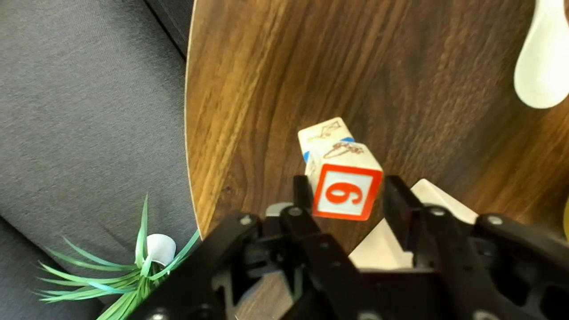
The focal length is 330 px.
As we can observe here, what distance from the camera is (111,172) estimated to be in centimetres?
88.7

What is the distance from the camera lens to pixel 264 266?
0.118 metres

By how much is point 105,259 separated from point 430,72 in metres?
1.091

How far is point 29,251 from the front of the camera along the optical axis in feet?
3.190

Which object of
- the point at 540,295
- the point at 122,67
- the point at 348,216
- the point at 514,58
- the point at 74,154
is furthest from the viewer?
the point at 74,154

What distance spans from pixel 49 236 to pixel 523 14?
118.3 cm

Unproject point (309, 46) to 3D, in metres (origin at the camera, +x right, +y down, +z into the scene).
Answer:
(0.013, -0.065, 0.183)

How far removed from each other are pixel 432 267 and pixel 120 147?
0.905 meters

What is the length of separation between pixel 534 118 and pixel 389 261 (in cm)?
13.3

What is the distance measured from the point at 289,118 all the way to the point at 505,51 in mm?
133

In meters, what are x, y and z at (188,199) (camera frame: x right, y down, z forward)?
(-0.283, 0.109, 0.941)

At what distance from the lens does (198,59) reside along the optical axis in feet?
0.596

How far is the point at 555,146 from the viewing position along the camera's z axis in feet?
0.734

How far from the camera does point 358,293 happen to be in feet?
0.248

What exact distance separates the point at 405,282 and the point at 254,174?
0.139 metres

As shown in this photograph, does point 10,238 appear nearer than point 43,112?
No

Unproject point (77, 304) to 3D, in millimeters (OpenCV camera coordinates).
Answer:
(-658, 449, 1025)

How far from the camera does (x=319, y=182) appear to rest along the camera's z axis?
0.496ft

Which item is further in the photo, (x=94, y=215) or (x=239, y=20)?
(x=94, y=215)

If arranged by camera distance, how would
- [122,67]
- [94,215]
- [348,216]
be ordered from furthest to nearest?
[94,215]
[122,67]
[348,216]

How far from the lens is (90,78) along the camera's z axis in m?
0.785

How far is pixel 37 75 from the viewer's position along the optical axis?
0.769 m

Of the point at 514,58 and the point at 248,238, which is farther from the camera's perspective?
the point at 514,58
